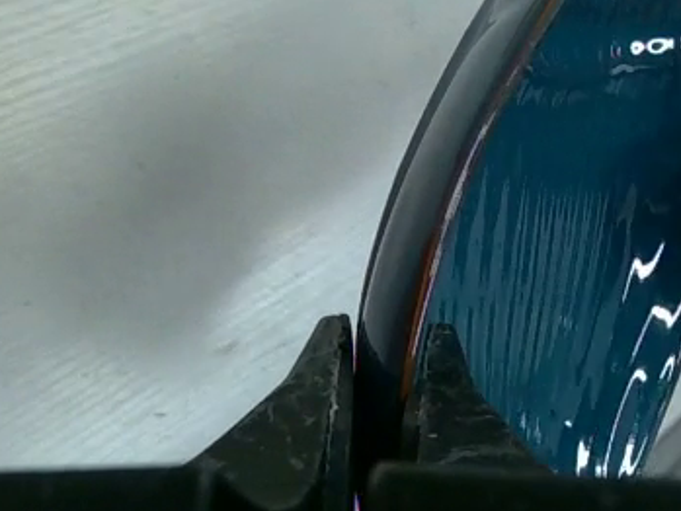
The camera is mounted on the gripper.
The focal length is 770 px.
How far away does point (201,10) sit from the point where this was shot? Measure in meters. Maybe 0.314 m.
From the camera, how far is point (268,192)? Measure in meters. The depth is 0.334 m.
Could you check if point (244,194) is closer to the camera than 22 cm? nope
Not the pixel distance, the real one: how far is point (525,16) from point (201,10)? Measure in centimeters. It's about 21.8 cm.
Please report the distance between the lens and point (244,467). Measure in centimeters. Around 8.0 cm.
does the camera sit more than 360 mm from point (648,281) nope
